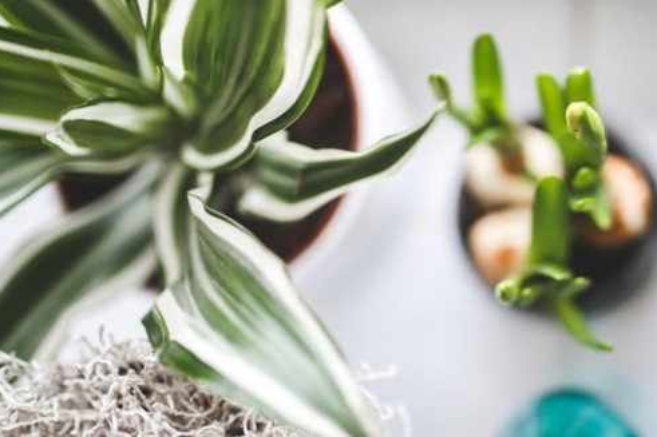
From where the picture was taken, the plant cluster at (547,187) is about 49.7 cm away.
